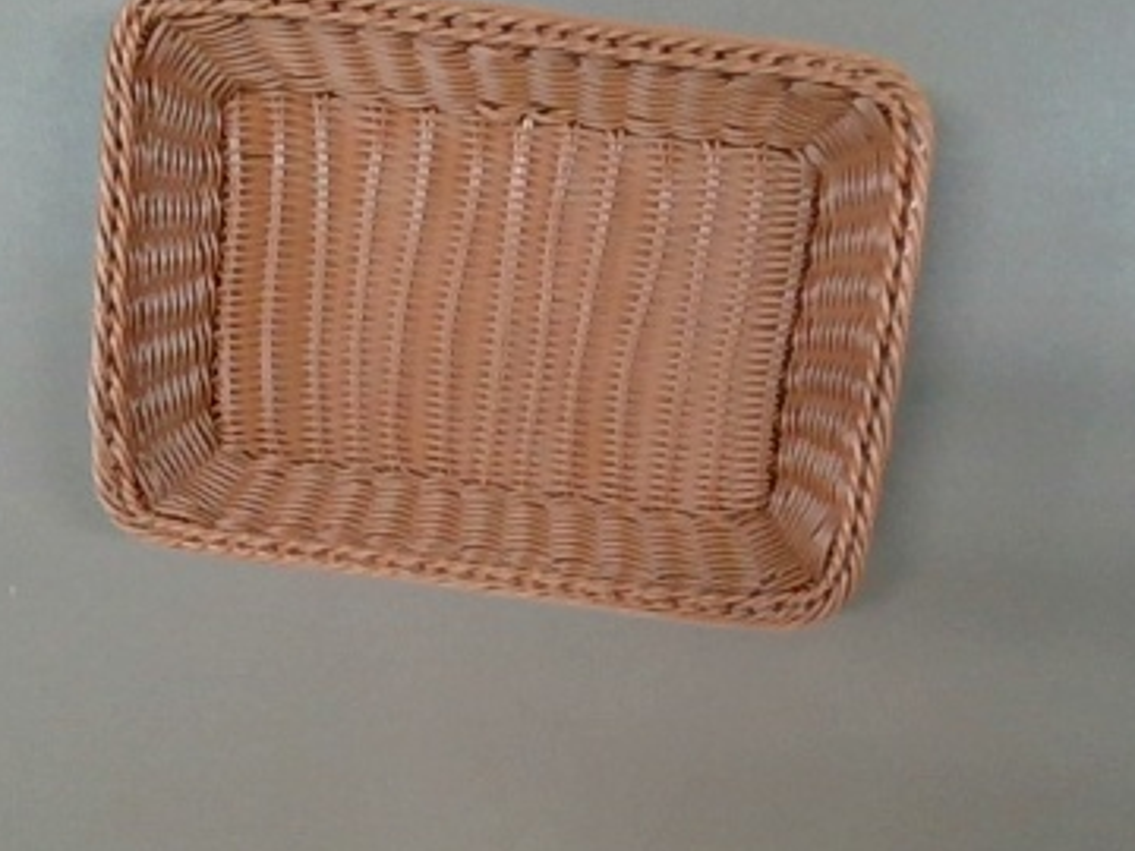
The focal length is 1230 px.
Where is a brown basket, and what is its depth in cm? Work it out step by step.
Pixel: (493, 297)
Endpoints: (100, 246), (903, 352)
Size in pixels = sqrt((903 - 100)^2 + (352 - 246)^2) = 810 px
Physical size ≈ 34.2 cm
Distance = focal length * physical size / size in pixels = 1230 * 34.2 / 810 = 51.9 cm
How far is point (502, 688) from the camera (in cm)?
61.5
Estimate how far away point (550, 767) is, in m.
0.622
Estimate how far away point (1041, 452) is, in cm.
58.2
